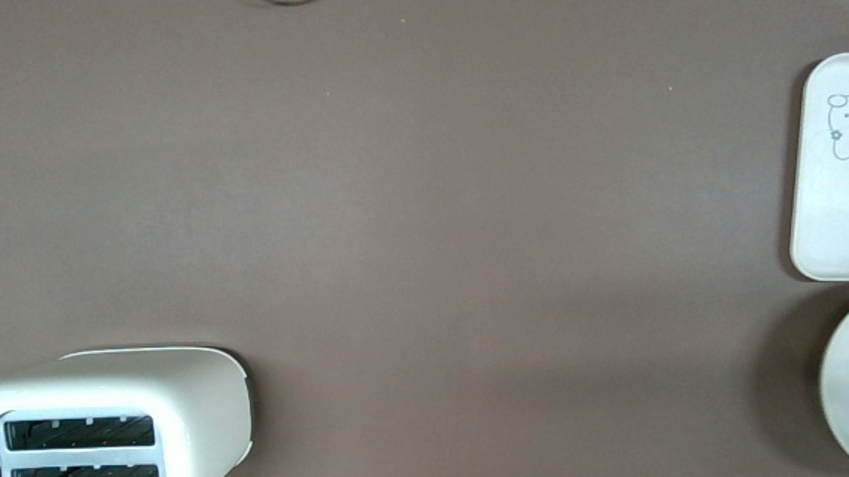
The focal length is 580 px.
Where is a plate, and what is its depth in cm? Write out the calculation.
Pixel: (836, 231)
Edge pixels: (835, 55), (835, 280)
Span in pixels = 280 − 55 = 225 px
Actual span ≈ 22.3 cm
Distance = focal length × actual span ÷ span in pixels = 580 × 22.3 ÷ 225 = 57.5 cm
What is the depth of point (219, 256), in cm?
61.7
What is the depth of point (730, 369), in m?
0.611
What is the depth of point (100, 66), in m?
0.598
